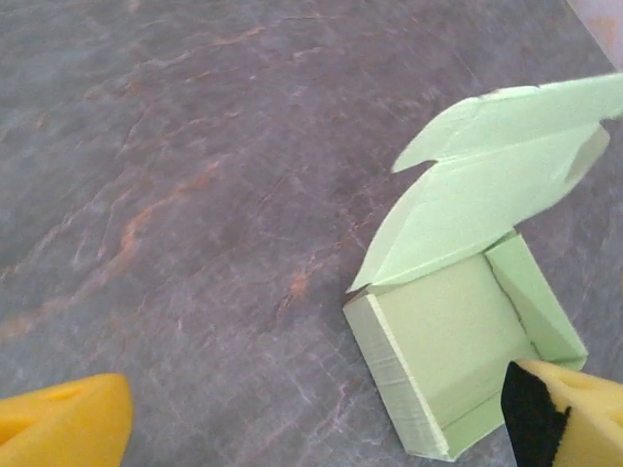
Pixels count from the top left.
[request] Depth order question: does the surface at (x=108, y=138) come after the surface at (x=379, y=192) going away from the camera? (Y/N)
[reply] N
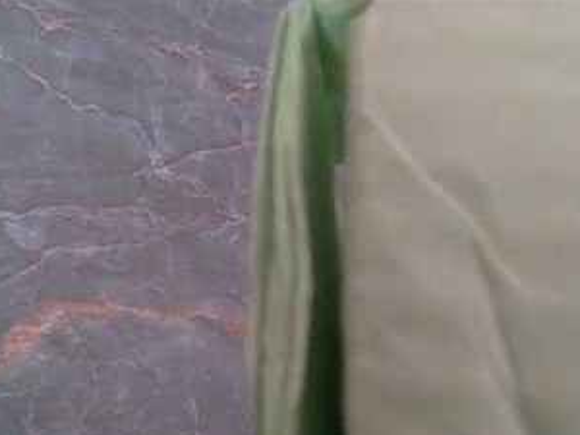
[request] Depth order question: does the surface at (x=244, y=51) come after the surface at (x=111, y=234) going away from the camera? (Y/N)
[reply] Y
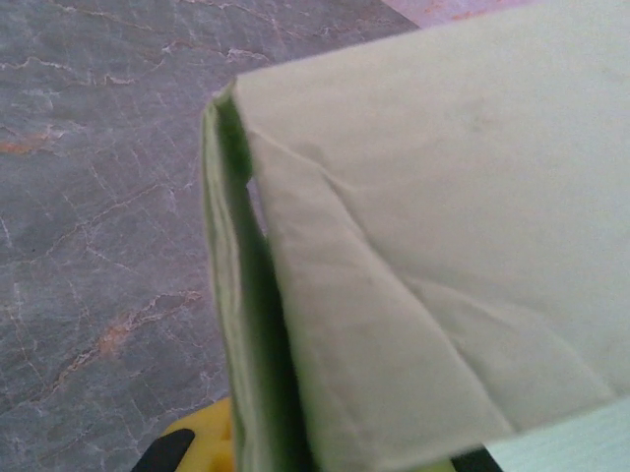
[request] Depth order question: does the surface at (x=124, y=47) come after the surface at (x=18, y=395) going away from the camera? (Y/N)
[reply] Y
